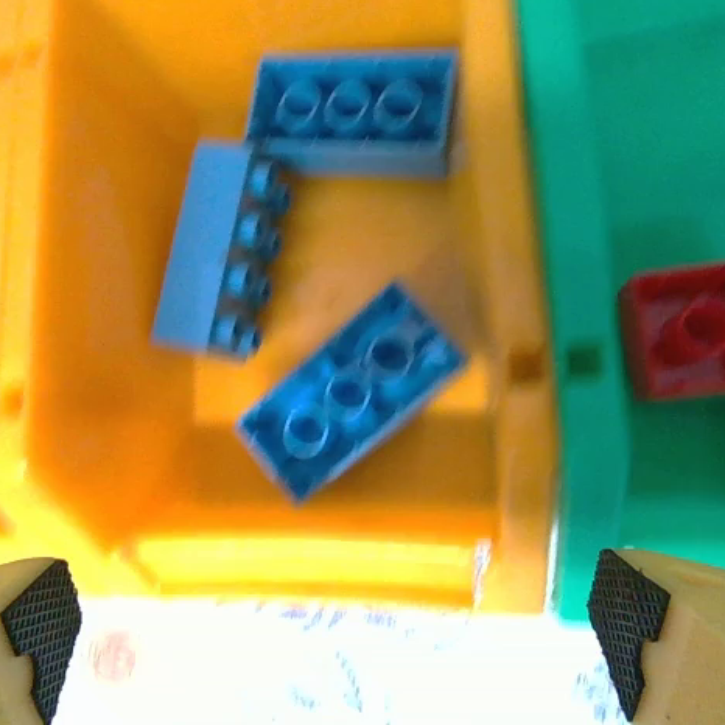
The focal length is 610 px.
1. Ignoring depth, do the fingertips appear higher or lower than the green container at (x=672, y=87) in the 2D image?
lower
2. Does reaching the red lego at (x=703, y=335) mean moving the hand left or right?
right
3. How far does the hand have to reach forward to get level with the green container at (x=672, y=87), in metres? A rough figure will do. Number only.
0.13
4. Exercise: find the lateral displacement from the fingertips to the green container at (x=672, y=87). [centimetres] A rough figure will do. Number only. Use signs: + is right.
10
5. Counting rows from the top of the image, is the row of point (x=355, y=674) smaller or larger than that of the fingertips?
larger
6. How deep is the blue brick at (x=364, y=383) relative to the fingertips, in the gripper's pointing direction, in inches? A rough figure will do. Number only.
3
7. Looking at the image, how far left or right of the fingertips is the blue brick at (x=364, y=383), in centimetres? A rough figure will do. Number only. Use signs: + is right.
1
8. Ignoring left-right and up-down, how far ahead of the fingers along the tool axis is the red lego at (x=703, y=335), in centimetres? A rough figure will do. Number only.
7
